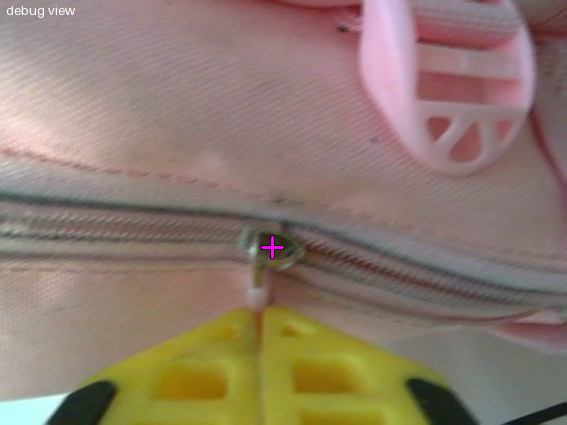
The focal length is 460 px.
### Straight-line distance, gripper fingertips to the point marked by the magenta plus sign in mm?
18 millimeters

